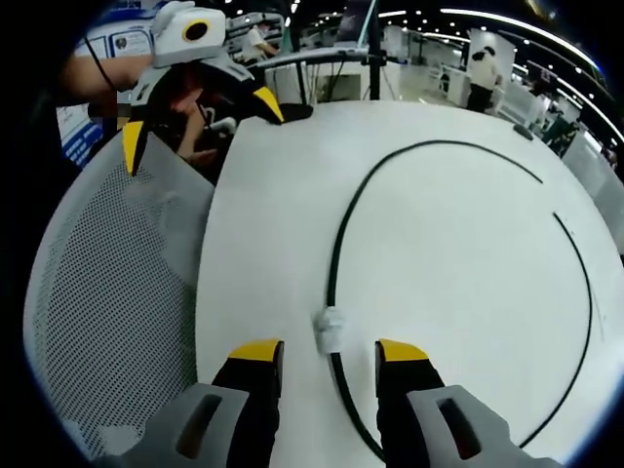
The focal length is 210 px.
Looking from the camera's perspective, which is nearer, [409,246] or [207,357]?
[207,357]

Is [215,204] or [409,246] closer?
[409,246]

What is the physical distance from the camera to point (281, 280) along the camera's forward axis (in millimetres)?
174

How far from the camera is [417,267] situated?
170 millimetres

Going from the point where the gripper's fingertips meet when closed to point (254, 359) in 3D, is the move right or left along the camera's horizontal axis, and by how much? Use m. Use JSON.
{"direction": "left", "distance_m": 0.034}

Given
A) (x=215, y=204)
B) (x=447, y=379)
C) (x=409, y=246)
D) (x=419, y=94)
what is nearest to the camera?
(x=447, y=379)

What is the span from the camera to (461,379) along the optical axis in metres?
0.107

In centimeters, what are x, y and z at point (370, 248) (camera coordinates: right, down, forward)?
(4.5, 0.5, 18.5)

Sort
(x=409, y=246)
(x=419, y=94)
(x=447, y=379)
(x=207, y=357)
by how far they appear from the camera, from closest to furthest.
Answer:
(x=447, y=379), (x=207, y=357), (x=409, y=246), (x=419, y=94)

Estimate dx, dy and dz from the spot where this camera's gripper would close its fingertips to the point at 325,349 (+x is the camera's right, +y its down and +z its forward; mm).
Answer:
(-1, 15, 9)

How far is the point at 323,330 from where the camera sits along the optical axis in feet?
0.462

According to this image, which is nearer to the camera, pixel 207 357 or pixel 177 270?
pixel 207 357

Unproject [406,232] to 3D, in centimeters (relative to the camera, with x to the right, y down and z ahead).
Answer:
(8.4, -1.0, 19.3)

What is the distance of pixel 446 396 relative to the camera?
4.5cm

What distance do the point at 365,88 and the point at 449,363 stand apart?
2.010 m

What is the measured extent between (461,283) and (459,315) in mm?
31

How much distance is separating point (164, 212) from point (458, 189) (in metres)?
0.371

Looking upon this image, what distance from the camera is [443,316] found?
0.464 ft

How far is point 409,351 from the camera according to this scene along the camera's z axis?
82 mm

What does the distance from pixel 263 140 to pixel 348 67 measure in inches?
61.16

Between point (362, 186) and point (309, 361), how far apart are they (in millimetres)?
186

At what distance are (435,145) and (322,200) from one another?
243mm

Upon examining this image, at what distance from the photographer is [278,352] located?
8.8 cm

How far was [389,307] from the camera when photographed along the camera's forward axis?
15.2 cm

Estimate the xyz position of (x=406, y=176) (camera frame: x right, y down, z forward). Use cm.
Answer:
(11.0, -8.5, 24.2)

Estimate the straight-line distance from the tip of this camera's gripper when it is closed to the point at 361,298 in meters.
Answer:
0.047

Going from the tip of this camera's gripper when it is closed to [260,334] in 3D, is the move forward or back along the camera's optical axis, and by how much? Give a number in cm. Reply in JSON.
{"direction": "forward", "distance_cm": 2.1}
